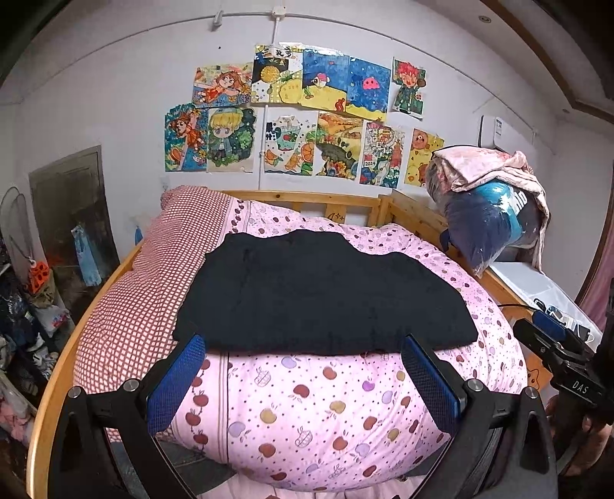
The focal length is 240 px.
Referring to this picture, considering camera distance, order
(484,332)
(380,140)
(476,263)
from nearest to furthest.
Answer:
1. (484,332)
2. (476,263)
3. (380,140)

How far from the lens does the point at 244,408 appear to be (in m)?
0.24

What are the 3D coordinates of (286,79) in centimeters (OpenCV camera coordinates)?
(-8.6, -93.2, 91.0)

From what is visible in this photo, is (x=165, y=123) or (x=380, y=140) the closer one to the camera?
(x=165, y=123)

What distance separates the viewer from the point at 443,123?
1103 mm

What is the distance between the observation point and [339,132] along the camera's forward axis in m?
1.10

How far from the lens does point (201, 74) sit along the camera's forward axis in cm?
81.6

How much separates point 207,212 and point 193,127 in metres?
0.72

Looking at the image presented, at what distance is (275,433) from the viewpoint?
0.731 feet

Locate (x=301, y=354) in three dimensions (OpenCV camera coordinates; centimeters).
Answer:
(-0.2, 11.8, 30.8)

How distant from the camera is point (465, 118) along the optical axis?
1081mm

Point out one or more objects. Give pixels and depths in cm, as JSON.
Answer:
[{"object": "quilt", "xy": [326, 415], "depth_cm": 24.8}]

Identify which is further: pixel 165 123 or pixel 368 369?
pixel 165 123

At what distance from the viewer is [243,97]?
93.1 centimetres

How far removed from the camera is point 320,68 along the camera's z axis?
89.3 cm

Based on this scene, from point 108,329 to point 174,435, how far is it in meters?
0.20

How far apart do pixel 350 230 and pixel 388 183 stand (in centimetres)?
70.1

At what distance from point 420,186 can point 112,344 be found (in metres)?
1.61
